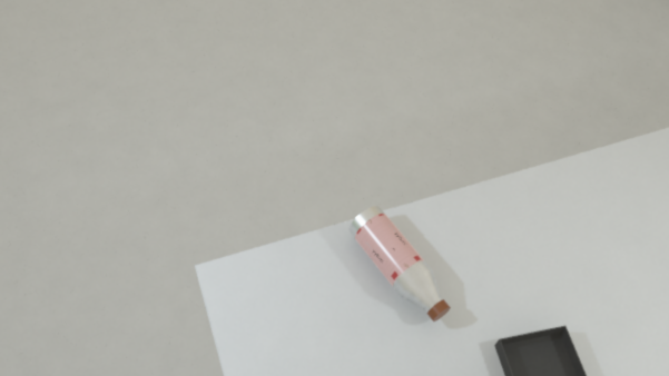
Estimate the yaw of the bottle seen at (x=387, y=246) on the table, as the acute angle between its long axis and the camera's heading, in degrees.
40°.
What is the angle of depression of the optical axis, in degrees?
58°.
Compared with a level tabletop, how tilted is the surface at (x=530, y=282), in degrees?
0°.
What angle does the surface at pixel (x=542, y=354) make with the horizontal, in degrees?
0°.
